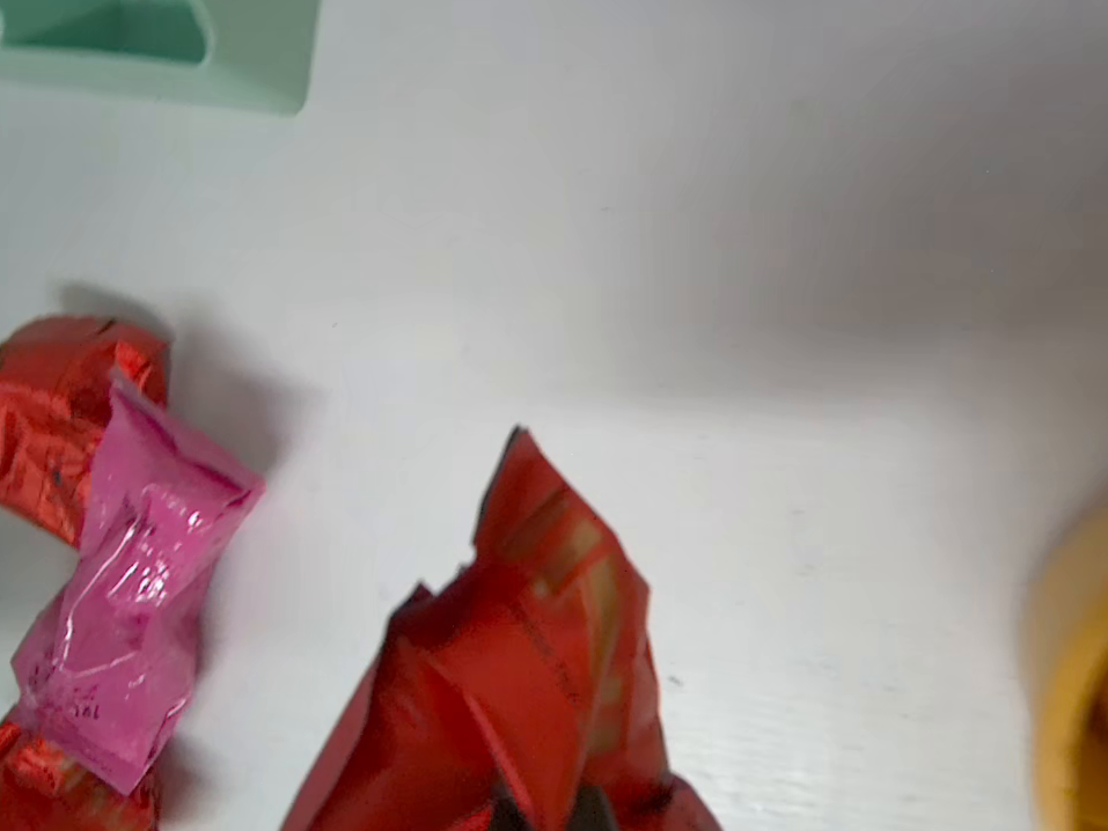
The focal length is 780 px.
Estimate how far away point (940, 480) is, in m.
0.193
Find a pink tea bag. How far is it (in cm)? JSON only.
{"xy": [105, 660], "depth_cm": 23.1}
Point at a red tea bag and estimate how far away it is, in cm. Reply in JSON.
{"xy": [44, 419], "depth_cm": 24.9}
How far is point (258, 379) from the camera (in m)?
0.253
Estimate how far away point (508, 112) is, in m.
0.224
